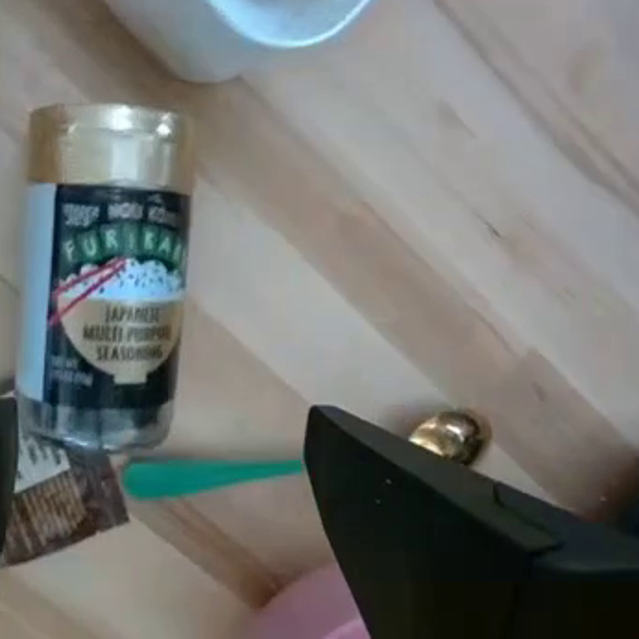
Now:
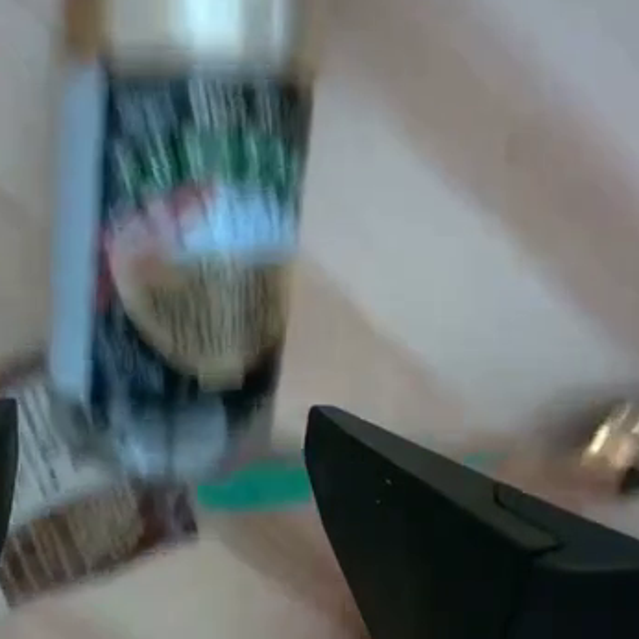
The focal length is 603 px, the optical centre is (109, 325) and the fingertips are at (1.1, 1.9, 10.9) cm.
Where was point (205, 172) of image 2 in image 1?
[119, 253]
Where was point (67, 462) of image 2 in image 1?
[26, 455]
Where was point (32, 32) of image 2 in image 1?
[6, 151]
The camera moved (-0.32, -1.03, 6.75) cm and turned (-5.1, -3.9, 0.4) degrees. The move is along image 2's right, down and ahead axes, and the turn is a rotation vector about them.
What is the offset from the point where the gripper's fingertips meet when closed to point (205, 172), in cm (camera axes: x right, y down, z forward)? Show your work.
In image 1: (119, 253)
Lens distortion: small
Without the rotation = (119, 253) rotated by (5.1, 3.9, -0.4) degrees = (160, 197)
Disparity in x = 160 − 205 = -45 px
Pixels from centre = 160 − 109 = 51 px
Depth = (focal length × move right − pixels from centre × move ahead) / disparity = (603 × (-0.32) − 51 × 6.75) / (-45) = (-192.96 − 344.25) / (-45) = -537.21 / (-45) = 11.9 cm
Right of the camera = (x − centre x) × depth / focal length = (205 − 109) × 11.9 / 603 = 1.9 cm
Down from the camera = (y − centre y) × depth / focal length = (172 − 325) × 11.9 / 603 = -3.0 cm
Offset = (right, down, depth) − fingertips = (1.9, -3.0, 11.9) − (1.1, 1.9, 10.9) = (0.8, -4.9, 1.0) cm
If I closed now, would that point be between the fingertips? no
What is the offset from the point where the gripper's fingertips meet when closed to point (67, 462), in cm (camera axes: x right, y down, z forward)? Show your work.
In image 1: (26, 455)
Lens distortion: small
Without the rotation = (26, 455) rotated by (5.1, 3.9, -0.4) degrees = (69, 399)
Disparity in y = 399 − 462 = -63 px
Pixels from centre = 399 − 325 = 74 px
Depth = (focal length × move down − pixels from centre × move ahead) / disparity = (603 × (-1.03) − 74 × 6.75) / (-63) = (-621.09 − 499.5) / (-63) = -1120.59 / (-63) = 17.8 cm
Right of the camera = (x − centre x) × depth / focal length = (67 − 109) × 17.8 / 603 = -1.2 cm
Down from the camera = (y − centre y) × depth / focal length = (462 − 325) × 17.8 / 603 = 4.0 cm
Offset = (right, down, depth) − fingertips = (-1.2, 4.0, 17.8) − (1.1, 1.9, 10.9) = (-2.3, 2.1, 6.9) cm
If I closed now, would that point be between the fingertips? no
